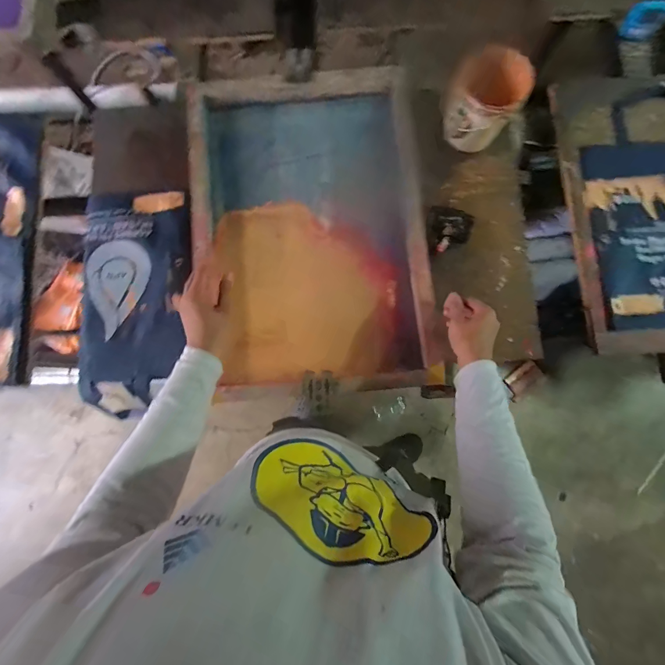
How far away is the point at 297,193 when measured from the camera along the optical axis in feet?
2.286

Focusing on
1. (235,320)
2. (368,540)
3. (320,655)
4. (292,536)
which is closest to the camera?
(320,655)

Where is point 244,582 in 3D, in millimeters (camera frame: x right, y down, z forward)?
(-57, 162, 210)

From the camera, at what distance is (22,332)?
0.649 meters

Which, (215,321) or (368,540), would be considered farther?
(215,321)

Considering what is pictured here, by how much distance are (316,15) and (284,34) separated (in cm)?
9.3

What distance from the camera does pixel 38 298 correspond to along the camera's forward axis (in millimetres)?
1372

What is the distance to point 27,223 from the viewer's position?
0.703 metres

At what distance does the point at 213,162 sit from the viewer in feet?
2.188

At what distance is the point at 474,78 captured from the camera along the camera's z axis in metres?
0.594

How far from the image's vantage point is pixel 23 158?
71.3 cm

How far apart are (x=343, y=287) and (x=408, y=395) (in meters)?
0.984

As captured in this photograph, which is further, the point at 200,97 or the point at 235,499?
the point at 200,97

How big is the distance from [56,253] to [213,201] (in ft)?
3.767

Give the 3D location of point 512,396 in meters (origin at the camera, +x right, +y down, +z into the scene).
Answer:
(0.834, 0.295, 1.501)

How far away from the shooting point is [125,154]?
2.320ft

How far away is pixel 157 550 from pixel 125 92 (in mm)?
1977

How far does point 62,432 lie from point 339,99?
5.953 ft

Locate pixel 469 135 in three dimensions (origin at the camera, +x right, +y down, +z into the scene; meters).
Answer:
(0.272, -0.390, 0.642)

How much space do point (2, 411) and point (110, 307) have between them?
4.645ft

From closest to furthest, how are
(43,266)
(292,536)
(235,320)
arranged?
(292,536)
(235,320)
(43,266)

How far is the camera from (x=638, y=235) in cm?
66.8
